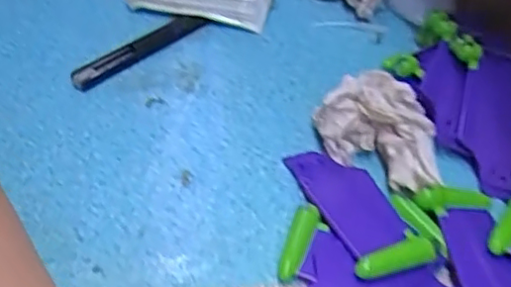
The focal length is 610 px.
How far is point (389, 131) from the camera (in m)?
0.321
